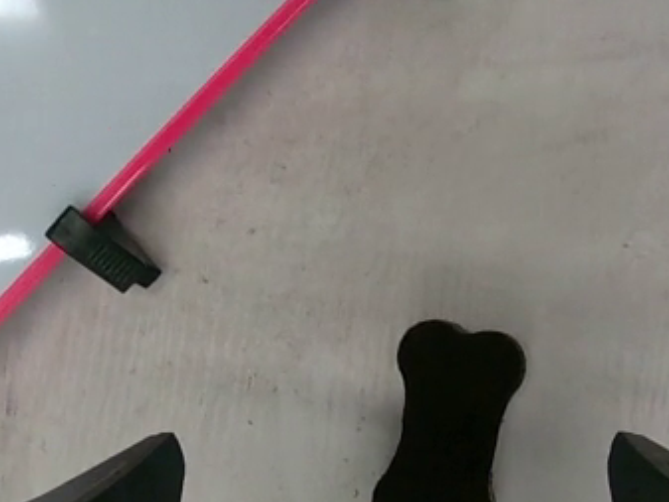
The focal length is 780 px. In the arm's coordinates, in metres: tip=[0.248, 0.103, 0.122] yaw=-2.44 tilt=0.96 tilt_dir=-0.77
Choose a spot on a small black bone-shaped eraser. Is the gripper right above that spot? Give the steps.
Small black bone-shaped eraser: pixel (449, 433)
Spot straight below the gripper: (442, 441)
Gap right in the picture ~ 0.003 m
Gap up in the picture ~ 0.003 m
Picture right, in the arm's axes = (cos(yaw), sin(yaw)) = (cos(-2.44), sin(-2.44)) = (-0.764, -0.645)
Picture up, in the arm's axes = (-sin(yaw), cos(yaw)) = (0.645, -0.764)
Move = gap right * picture right + gap up * picture up = 0.003 * (-0.764, -0.645) + 0.003 * (0.645, -0.764) = (0.000, -0.004) m
Goal = tip + move = (0.248, 0.103) + (0.000, -0.004) = (0.248, 0.099) m
Distance to move = sqrt(0.000**2 + (-0.004)**2) = 0.004 m
Lined up (within 0.02 m)? 0.004 < 0.02, so yes
